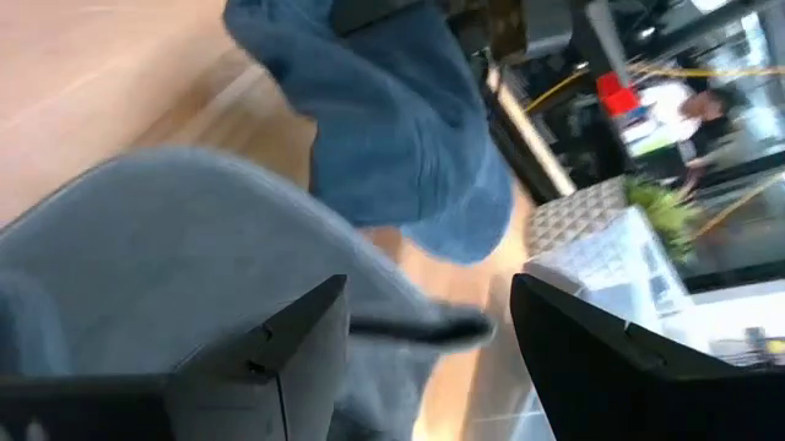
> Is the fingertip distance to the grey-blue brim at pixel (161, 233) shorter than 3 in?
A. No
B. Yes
A.
